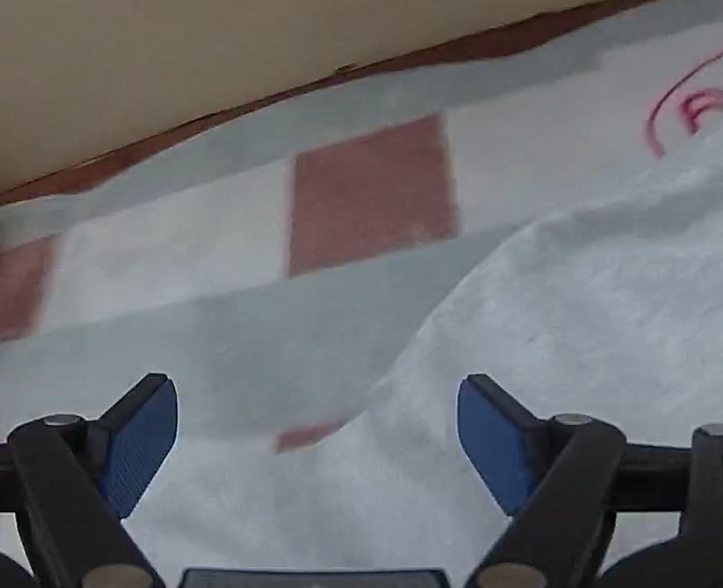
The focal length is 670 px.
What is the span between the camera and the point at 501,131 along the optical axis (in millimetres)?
269

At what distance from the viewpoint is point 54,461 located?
0.084m

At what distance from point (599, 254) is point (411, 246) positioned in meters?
0.072

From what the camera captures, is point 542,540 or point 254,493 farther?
point 254,493

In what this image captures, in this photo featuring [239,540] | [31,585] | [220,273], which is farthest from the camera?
[220,273]

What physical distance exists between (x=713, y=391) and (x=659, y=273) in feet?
0.155

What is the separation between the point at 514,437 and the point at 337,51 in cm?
21.5

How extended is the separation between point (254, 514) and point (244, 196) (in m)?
0.151

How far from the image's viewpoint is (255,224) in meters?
0.295

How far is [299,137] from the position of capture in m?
0.303

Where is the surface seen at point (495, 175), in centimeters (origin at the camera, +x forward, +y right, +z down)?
(26.2, 5.4, -4.7)

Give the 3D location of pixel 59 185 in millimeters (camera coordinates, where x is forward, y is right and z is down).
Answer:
(350, -170, -60)

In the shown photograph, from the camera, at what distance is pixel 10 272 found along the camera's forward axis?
0.333 m

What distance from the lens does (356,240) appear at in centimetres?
27.0

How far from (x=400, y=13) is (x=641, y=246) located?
0.133 m

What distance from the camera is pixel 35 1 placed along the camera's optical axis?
252mm

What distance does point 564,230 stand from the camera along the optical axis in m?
0.236

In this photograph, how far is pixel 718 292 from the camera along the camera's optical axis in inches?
7.90

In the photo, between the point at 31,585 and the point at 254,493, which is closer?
the point at 31,585

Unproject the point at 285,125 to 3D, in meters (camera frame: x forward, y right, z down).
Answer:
(0.303, -0.035, -0.078)

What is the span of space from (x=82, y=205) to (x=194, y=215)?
7.9 centimetres

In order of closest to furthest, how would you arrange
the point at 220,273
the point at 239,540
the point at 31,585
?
1. the point at 31,585
2. the point at 239,540
3. the point at 220,273

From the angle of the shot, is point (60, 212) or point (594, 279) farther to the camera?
point (60, 212)
